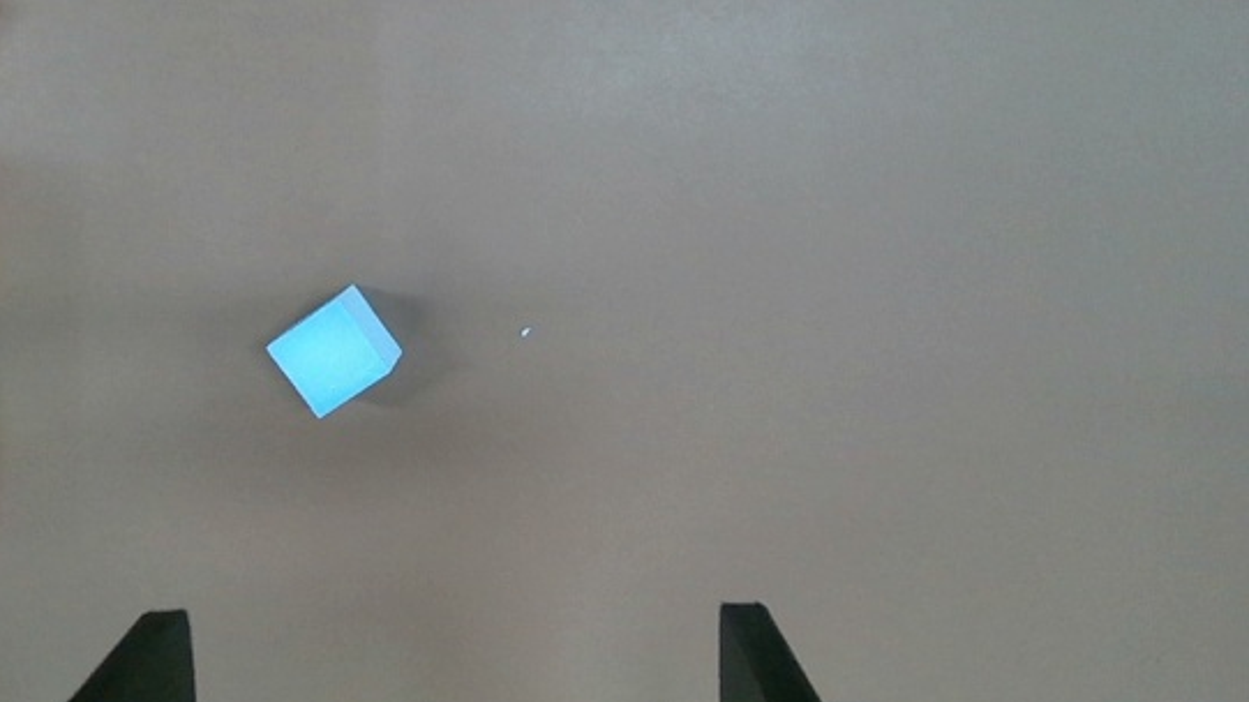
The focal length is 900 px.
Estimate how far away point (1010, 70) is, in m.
0.61
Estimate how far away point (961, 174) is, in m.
0.62
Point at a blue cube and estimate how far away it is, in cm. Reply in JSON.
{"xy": [333, 352], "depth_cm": 58.8}
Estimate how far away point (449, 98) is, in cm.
61.8
